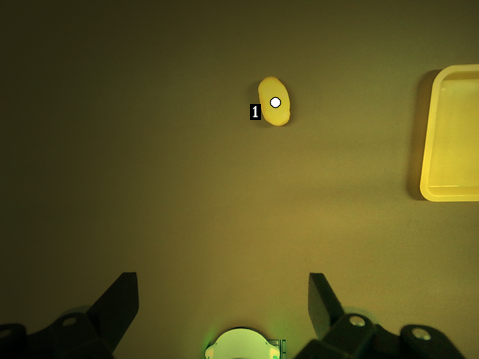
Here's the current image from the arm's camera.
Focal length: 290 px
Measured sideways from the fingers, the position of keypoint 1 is 71 mm right.
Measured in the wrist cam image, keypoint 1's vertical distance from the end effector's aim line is 178 mm up.
